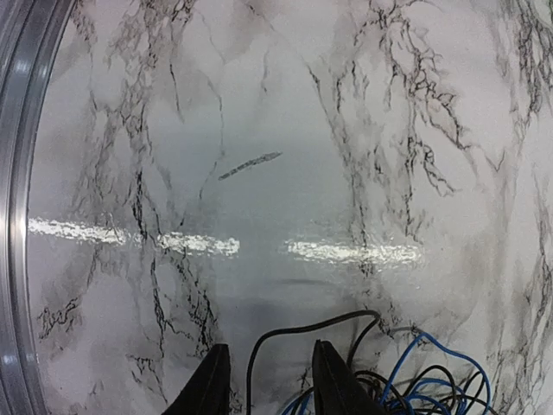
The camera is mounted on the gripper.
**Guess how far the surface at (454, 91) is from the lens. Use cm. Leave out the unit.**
13.2

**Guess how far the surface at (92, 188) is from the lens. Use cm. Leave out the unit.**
12.7

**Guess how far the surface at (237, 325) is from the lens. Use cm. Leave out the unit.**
12.5

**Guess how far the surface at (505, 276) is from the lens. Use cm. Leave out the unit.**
12.8

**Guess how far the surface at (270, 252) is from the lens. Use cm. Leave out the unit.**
12.7

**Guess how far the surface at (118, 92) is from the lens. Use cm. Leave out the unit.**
12.9

